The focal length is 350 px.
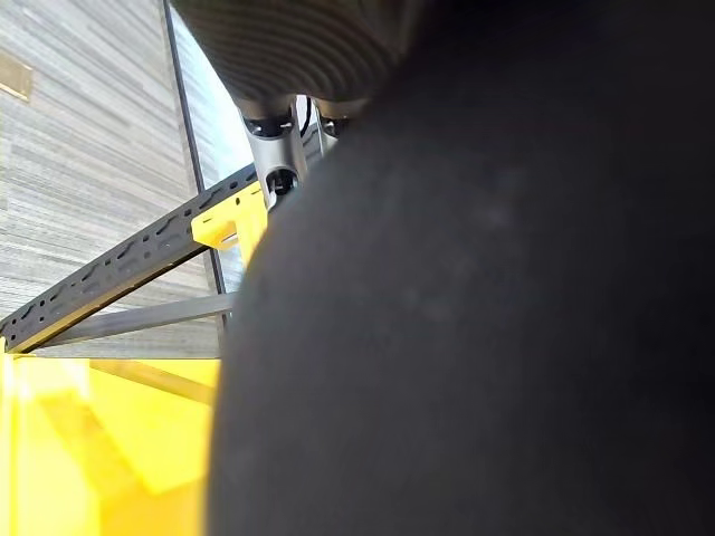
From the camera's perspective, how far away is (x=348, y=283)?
2.39 inches

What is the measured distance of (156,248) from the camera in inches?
12.90

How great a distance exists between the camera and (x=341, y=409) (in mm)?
55

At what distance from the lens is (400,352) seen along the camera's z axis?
5.6cm

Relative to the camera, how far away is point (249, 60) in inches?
3.04

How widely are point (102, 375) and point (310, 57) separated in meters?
0.544

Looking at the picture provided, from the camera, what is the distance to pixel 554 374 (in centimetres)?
5.0

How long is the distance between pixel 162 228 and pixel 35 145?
0.617m

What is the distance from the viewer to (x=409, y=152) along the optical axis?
0.199ft

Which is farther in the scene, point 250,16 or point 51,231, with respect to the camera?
point 51,231

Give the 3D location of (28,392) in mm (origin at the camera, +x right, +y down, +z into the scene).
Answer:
(-377, 117, 392)

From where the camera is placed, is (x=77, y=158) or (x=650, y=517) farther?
(x=77, y=158)

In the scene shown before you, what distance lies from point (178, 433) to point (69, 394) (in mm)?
158

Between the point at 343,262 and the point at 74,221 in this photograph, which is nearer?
the point at 343,262

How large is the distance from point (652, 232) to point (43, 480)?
549 millimetres

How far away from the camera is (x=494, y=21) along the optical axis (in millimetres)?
61

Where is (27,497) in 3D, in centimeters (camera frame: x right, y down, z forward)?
(-34.8, 21.6, 35.7)

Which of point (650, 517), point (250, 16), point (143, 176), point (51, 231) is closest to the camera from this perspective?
point (650, 517)

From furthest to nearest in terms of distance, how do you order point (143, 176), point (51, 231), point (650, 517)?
point (143, 176), point (51, 231), point (650, 517)

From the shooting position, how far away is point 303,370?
0.058 m

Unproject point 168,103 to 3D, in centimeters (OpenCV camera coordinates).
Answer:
(-59.3, -56.0, 106.2)

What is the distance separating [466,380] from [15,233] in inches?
33.00
